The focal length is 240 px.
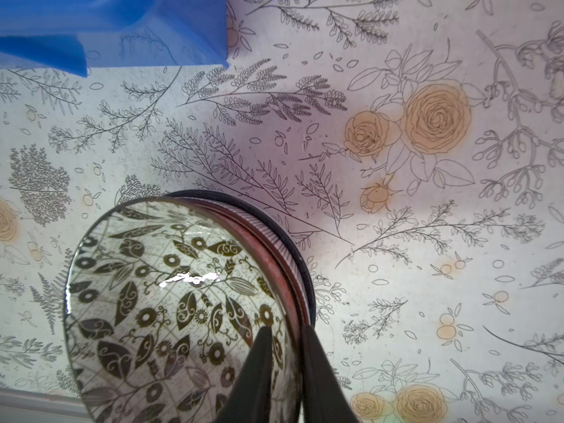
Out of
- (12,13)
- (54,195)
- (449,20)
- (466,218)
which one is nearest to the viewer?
(12,13)

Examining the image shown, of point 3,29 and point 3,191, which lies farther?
point 3,191

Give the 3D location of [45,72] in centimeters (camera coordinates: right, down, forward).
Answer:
(-17.5, -9.7, 17.7)

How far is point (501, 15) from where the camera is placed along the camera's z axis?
125mm

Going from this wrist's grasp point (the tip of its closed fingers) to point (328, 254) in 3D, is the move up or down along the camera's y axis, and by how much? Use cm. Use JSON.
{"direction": "up", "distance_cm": 1.9}

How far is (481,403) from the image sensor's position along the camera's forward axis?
0.592 feet

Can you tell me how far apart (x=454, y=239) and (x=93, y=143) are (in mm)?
269

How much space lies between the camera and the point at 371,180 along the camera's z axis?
157mm

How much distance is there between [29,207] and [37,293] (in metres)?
0.08

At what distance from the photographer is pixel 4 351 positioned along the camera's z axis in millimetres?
258

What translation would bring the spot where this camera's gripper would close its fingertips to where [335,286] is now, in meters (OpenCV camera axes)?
(0.039, 0.004, 0.083)

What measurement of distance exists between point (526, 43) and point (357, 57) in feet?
0.29

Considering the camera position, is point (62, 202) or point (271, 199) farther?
point (62, 202)

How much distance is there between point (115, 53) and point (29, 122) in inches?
4.69

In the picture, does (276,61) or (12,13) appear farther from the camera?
(276,61)

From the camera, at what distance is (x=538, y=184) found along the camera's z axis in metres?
0.14

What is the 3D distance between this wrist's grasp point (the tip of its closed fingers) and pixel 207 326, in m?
0.07

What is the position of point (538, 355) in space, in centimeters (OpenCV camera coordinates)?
(18.0, 9.4, 16.5)

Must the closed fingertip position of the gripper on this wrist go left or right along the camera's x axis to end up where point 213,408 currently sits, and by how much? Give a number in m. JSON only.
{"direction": "left", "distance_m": 0.037}

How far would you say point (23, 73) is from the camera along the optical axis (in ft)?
0.59

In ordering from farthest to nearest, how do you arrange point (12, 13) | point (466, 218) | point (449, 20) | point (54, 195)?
point (54, 195) → point (466, 218) → point (449, 20) → point (12, 13)

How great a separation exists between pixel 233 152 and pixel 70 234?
0.537ft

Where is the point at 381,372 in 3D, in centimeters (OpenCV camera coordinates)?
(7.9, 11.9, 18.9)

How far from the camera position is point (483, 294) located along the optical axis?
0.16 m

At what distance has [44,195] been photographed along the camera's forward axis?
20.4cm

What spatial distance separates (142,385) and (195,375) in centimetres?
2.6

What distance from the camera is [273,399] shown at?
0.340 feet
